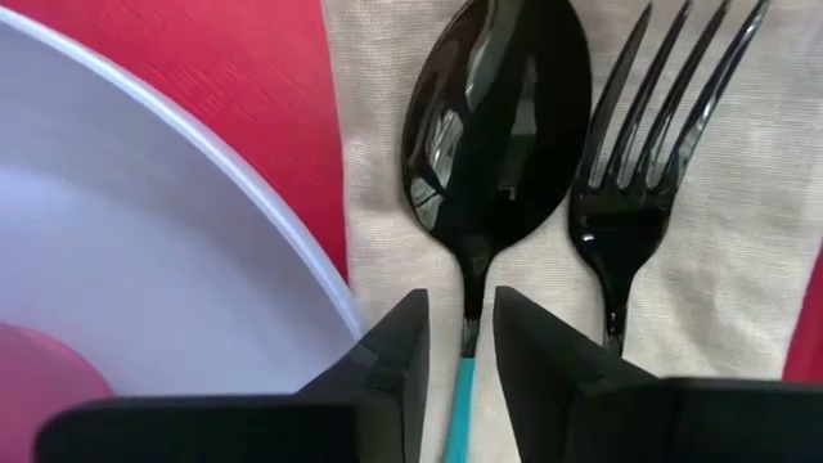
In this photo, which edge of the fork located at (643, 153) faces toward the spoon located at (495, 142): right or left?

left

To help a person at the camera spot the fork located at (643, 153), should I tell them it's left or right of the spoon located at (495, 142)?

right

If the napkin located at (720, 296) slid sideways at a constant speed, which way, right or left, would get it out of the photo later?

left

